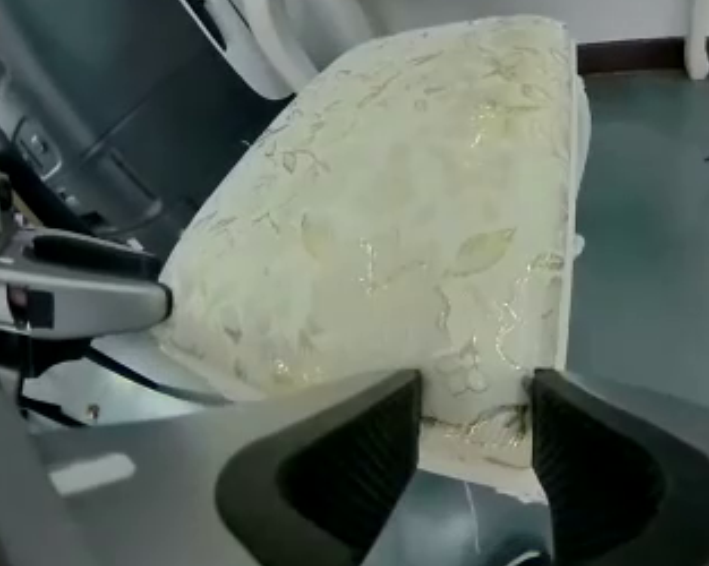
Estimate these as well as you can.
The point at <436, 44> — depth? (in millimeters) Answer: 219 mm
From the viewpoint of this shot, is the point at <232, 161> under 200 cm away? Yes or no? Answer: yes
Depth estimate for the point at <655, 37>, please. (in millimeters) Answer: 503 mm
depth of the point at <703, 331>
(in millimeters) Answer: 338 mm
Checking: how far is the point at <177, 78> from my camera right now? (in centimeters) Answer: 62.4 cm
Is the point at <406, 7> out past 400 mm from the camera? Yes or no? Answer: yes
